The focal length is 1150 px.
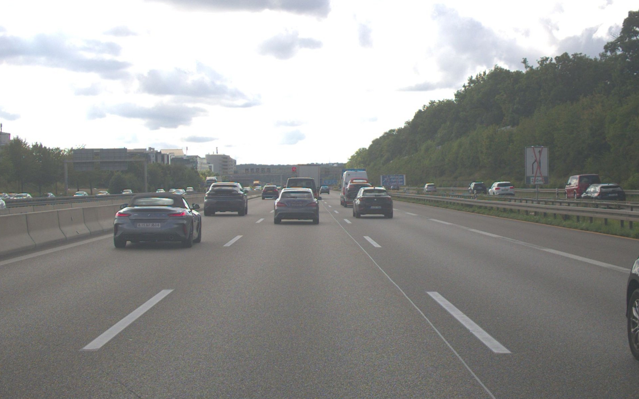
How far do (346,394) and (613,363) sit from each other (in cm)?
283

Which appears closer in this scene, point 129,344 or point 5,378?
point 5,378

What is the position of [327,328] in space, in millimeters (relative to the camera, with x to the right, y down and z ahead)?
(88, 1363, 12193)

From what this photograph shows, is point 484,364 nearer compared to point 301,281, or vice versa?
point 484,364

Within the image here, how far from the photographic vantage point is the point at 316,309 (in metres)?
14.2

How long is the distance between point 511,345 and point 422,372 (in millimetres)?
1802

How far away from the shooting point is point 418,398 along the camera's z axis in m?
8.25

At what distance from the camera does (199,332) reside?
1179 centimetres

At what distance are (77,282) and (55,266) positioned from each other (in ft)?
11.4

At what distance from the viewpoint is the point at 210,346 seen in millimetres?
10849

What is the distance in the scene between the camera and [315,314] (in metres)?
13.5

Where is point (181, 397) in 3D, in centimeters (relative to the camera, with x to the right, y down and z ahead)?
(-99, 142, 824)

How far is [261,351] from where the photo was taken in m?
10.5

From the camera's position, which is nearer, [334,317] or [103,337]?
[103,337]

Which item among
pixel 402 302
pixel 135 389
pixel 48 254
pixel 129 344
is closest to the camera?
pixel 135 389

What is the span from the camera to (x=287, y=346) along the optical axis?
10.8 m

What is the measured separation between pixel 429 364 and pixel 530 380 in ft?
3.71

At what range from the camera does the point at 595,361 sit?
10061 millimetres

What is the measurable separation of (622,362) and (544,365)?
777 millimetres

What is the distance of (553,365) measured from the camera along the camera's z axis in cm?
980

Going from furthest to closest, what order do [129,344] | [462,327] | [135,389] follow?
1. [462,327]
2. [129,344]
3. [135,389]

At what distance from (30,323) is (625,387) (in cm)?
660

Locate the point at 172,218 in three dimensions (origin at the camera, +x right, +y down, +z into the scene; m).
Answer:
(-3.25, 0.41, 25.31)
